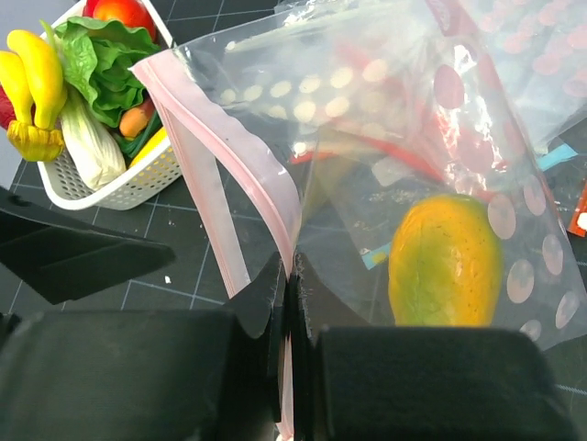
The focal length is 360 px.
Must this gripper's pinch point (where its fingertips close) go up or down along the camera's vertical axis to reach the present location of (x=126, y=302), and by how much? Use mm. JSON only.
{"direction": "down", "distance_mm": 89}

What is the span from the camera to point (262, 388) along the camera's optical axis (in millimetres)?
58

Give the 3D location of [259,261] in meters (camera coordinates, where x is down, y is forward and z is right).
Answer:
(0.047, 0.412, -0.041)

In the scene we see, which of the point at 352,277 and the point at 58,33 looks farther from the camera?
the point at 58,33

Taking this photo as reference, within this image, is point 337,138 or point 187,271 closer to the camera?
point 337,138

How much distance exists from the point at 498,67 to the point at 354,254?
254mm

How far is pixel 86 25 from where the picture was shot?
380 mm

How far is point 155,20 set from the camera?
0.470 meters

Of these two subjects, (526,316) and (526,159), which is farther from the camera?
(526,159)

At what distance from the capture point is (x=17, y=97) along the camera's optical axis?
1.357 ft

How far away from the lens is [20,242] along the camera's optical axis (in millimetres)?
178

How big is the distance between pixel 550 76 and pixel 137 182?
0.468 meters

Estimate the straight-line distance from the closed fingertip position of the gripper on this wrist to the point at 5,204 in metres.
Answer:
0.142

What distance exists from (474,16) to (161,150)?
38.5 cm

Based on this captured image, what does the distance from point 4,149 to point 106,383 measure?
804 millimetres

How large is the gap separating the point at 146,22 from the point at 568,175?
0.524 m

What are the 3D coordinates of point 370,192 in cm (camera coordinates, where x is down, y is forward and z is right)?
(-3.0, 39.3, 8.2)

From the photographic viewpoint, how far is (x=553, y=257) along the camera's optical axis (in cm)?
31.5

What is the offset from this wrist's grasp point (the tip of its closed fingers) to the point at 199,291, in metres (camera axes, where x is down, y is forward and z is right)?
(0.068, 0.284, -0.113)

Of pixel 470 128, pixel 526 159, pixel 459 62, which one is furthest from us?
pixel 459 62

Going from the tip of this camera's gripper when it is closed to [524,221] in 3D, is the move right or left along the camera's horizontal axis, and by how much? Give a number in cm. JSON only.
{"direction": "right", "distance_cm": 21.1}

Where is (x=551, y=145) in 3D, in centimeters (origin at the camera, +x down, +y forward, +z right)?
(-7.3, 34.7, 25.0)

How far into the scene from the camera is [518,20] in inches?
15.23

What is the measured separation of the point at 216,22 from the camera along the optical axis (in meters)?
0.562

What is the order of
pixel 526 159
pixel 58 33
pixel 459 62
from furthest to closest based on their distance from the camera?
pixel 58 33, pixel 459 62, pixel 526 159

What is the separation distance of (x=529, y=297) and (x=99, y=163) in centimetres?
46.7

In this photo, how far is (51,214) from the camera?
187 mm
